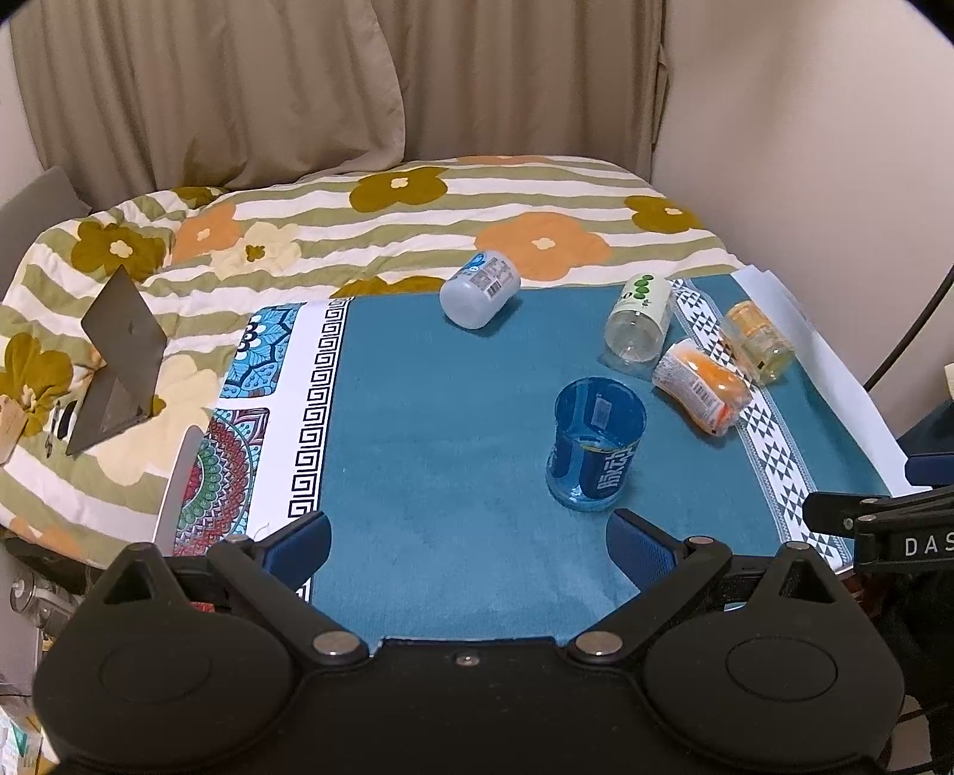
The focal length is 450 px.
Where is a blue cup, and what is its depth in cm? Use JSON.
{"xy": [601, 418], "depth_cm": 33.6}
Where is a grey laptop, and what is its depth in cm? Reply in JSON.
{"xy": [120, 326], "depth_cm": 60.4}
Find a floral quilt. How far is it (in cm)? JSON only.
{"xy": [210, 257], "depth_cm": 96.4}
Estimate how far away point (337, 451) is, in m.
0.38
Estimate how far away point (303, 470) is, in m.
0.36
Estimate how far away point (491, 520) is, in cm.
33.6
